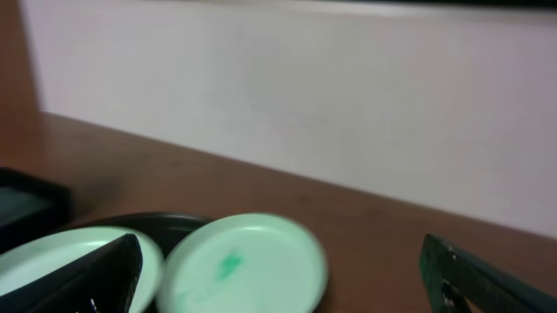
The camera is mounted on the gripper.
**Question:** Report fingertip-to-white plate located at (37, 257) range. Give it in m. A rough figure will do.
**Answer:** Distance from the fingertips to the white plate located at (37, 257): 0.38 meters.

